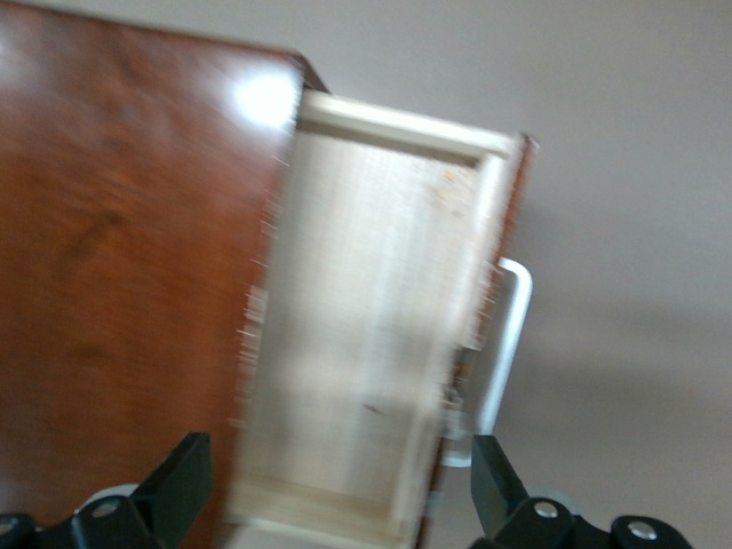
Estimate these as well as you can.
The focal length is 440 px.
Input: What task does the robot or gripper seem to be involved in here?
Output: It seems to be opening or closing a drawer.
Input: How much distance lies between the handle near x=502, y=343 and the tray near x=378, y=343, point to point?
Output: Roughly 9.9 centimetres.
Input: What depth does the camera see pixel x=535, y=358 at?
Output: Roughly 47.5 centimetres.
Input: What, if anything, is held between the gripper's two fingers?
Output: Nothing that can be seen
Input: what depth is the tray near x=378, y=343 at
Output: Roughly 36.6 centimetres.
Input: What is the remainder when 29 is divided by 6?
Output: The remainder is 5.
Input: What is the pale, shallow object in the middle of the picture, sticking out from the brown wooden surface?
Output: It is an open drawer.
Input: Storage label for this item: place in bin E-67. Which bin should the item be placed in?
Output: Bin E-67
